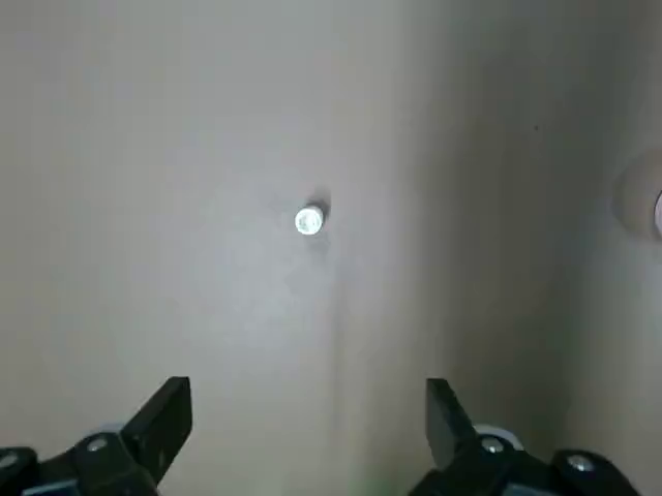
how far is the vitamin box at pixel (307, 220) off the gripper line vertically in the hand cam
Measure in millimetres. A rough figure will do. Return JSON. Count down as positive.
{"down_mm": -47}

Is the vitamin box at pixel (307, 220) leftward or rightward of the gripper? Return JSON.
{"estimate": "left"}

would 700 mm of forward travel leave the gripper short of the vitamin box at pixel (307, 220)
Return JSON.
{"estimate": false}

